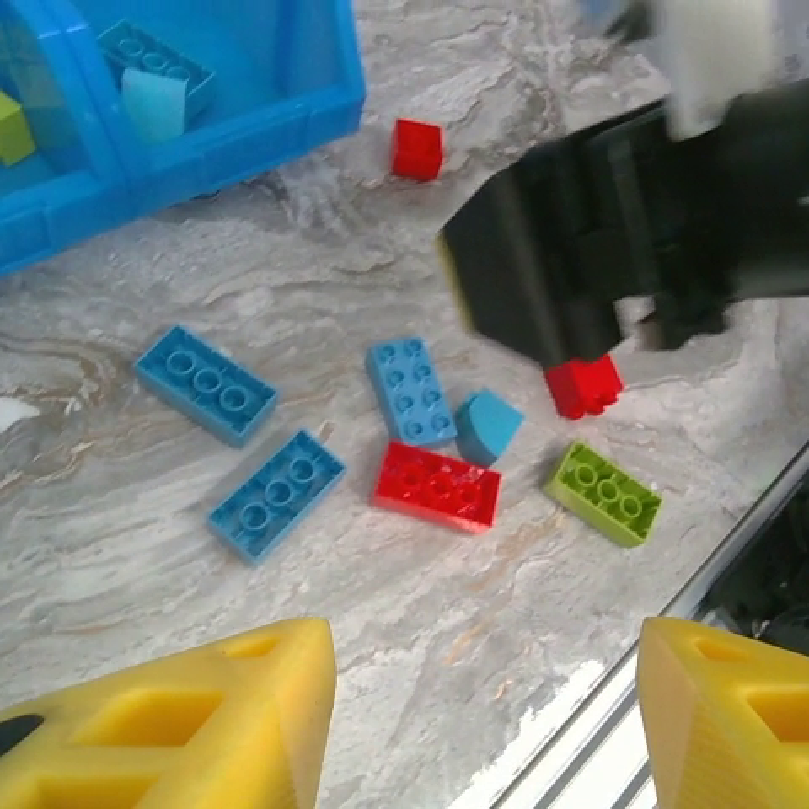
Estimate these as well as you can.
In camera coordinates, the green brick located at (594, 487) has a depth of 38.2 centimetres.
The green brick located at (594, 487) lies to the gripper's right.
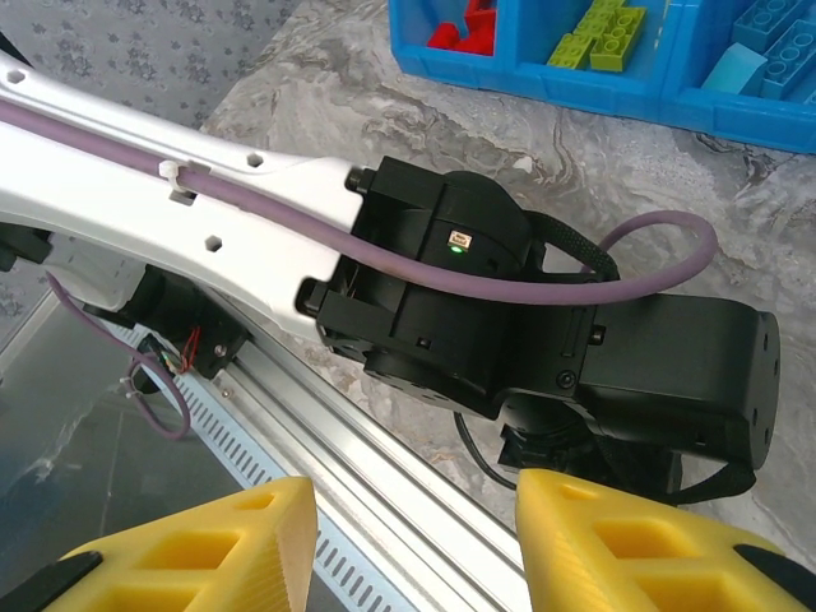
In camera coordinates, the blue bin located at (686, 37) has a depth of 37.1 centimetres.
The blue bin located at (686, 37) lies to the gripper's right.
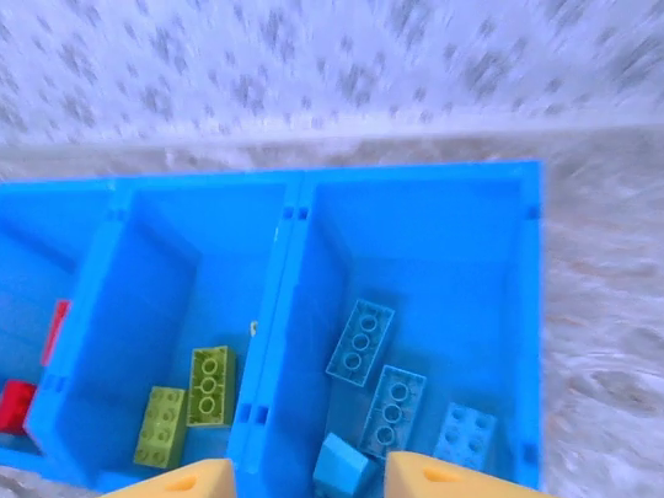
In camera coordinates, the lime green brick located at (210, 408) has a depth of 39.4 centimetres.
The light blue brick located at (465, 445) lies to the gripper's right.
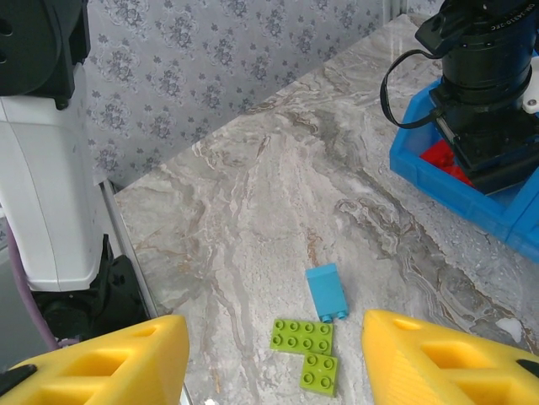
In camera coordinates, the small lime green brick located at (318, 373) has a depth of 30.4 centimetres.
The small lime green brick located at (318, 373) lies to the gripper's right.
